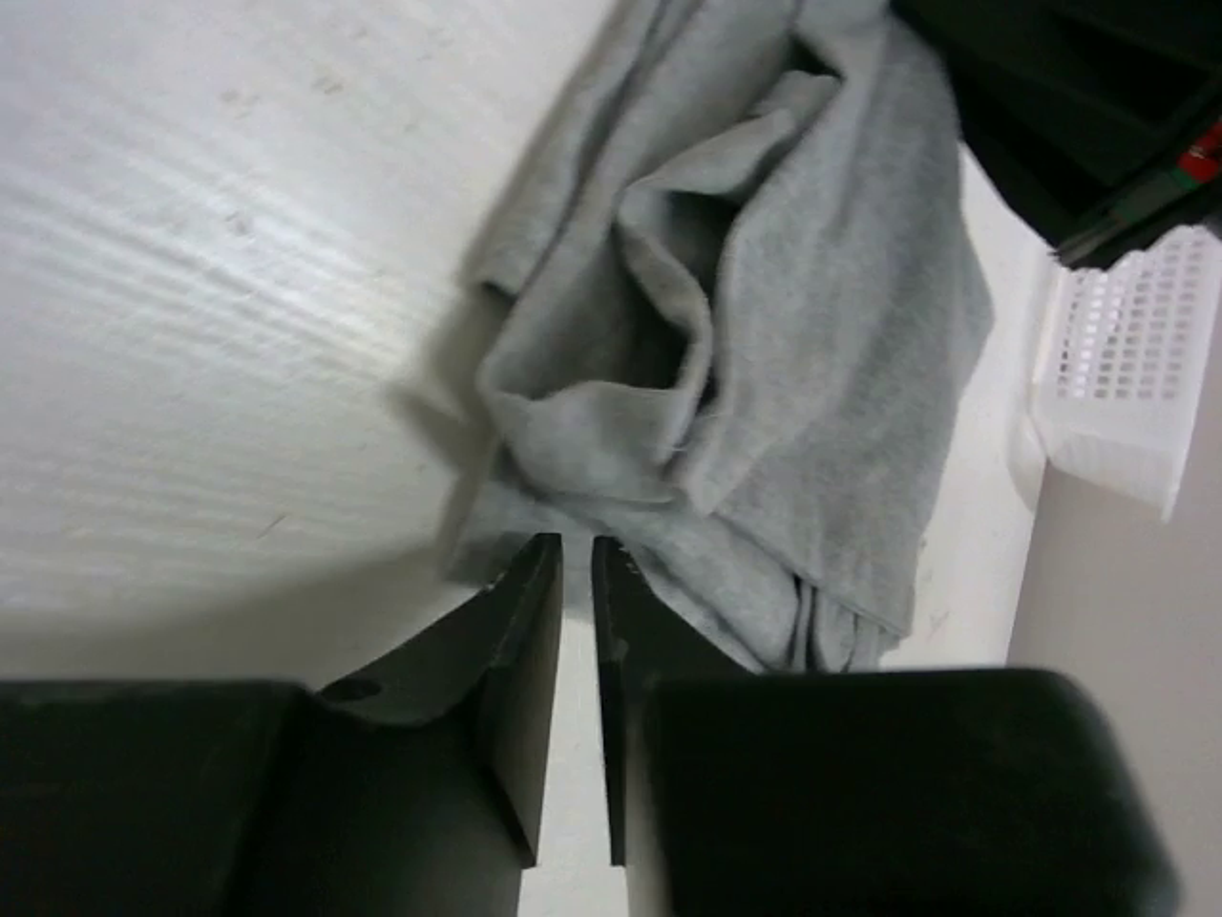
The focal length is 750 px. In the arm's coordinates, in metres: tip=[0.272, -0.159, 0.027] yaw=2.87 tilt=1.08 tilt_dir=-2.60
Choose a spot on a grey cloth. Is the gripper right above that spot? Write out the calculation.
Grey cloth: pixel (728, 367)
Where the gripper would land: (514, 538)
Error right in the picture: about 0.035 m
Error up in the picture: about 0.035 m
Picture right, in the arm's axes = (cos(yaw), sin(yaw)) = (cos(2.87), sin(2.87)) = (-0.963, 0.268)
Picture up, in the arm's axes = (-sin(yaw), cos(yaw)) = (-0.268, -0.963)
Move = error right * picture right + error up * picture up = 0.035 * (-0.963, 0.268) + 0.035 * (-0.268, -0.963) = (-0.043, -0.024) m
New position = tip + move = (0.272, -0.159) + (-0.043, -0.024) = (0.229, -0.183) m
Distance to move = sqrt((-0.043)^2 + (-0.024)^2) = 0.049 m
Lined up (within 0.02 m)? 0.049 >= 0.02, so no
